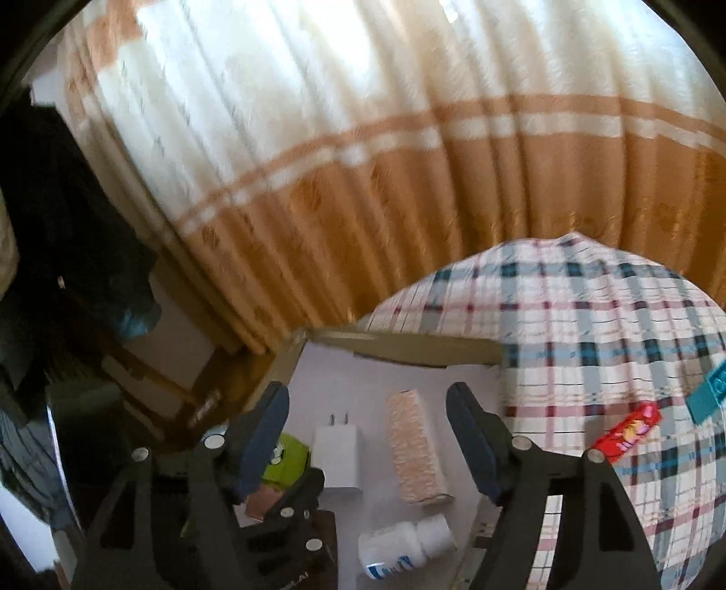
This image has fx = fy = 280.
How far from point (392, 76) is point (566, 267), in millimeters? Looks like 383 millimetres.
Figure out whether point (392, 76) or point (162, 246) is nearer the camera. That would be point (392, 76).
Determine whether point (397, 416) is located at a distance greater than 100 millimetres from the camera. yes
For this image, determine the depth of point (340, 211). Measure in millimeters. I'd say 628 millimetres.
